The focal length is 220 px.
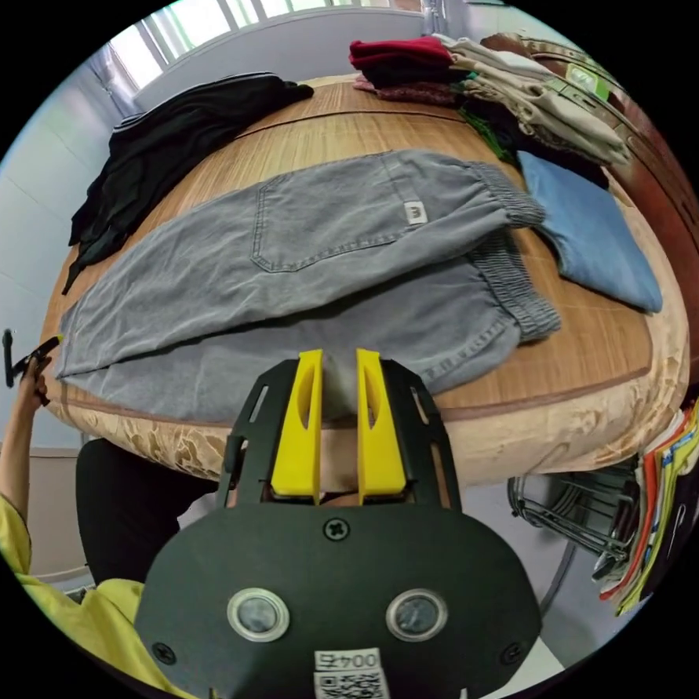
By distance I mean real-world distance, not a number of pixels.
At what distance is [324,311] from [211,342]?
12.0 centimetres

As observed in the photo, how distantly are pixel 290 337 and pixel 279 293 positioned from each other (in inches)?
1.61

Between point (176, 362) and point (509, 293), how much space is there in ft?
1.108

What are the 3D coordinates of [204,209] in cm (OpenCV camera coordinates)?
(-20.0, -20.1, 22.8)

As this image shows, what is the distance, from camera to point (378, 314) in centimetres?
17.3

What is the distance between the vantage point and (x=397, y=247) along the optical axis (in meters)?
0.166

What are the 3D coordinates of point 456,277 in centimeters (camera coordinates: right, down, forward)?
(9.3, -6.3, 17.0)

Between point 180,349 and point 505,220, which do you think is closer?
point 505,220

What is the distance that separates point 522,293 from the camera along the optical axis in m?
0.155

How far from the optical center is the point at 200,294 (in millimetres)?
200

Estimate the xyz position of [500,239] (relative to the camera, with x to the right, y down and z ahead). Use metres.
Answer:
(0.147, -0.107, 0.167)

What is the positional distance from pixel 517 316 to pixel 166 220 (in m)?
0.576

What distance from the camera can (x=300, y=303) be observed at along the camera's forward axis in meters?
0.173

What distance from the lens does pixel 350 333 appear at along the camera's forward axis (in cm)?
17.5

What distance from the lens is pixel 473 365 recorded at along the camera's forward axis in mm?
151

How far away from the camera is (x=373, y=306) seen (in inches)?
6.91

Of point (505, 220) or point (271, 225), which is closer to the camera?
point (505, 220)

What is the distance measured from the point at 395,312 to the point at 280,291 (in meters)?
0.100

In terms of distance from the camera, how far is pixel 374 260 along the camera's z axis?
171mm

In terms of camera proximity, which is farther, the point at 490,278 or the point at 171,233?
the point at 171,233

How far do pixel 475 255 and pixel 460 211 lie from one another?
4.2 cm
